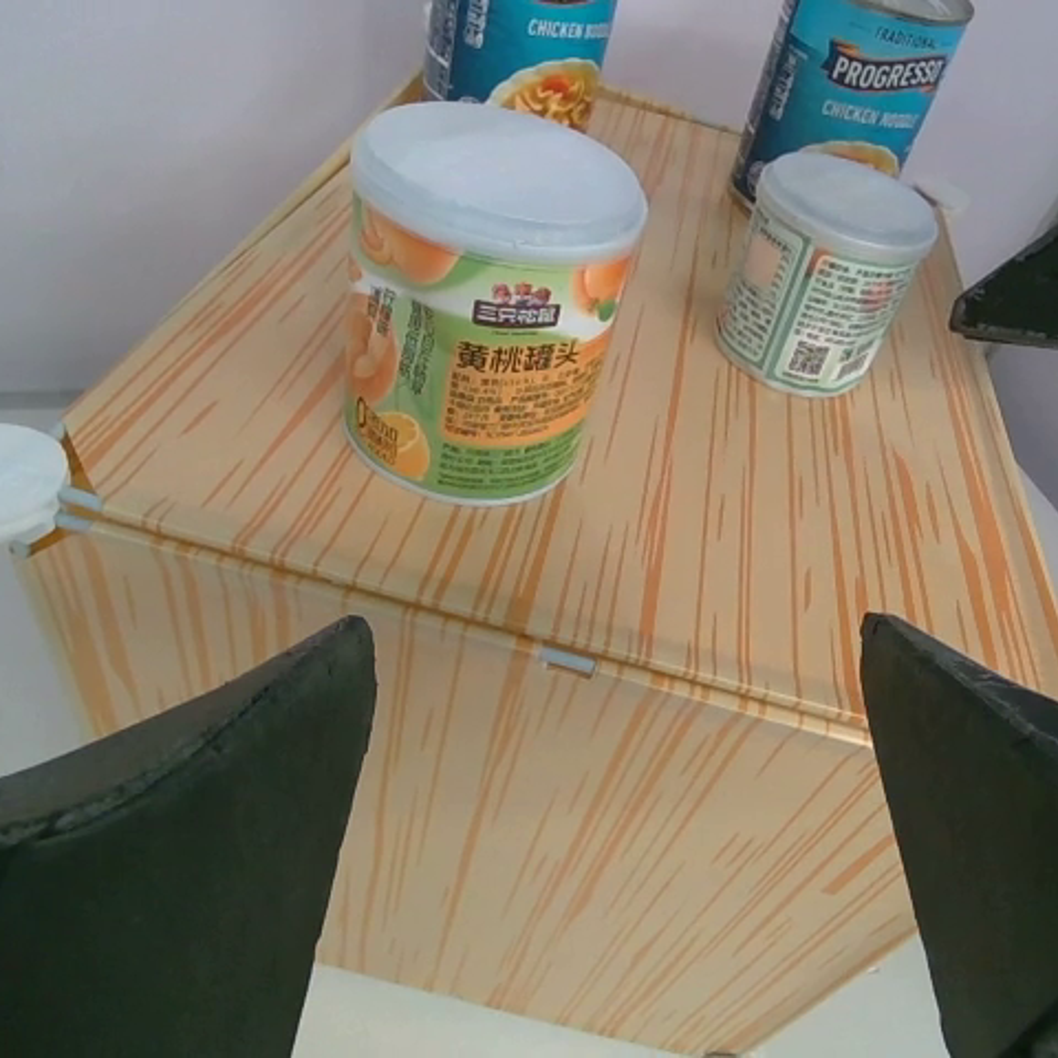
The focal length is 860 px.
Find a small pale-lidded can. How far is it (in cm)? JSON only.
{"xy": [838, 241], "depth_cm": 29.3}
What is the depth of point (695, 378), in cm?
32.8
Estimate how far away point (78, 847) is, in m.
0.069
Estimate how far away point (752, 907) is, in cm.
31.1
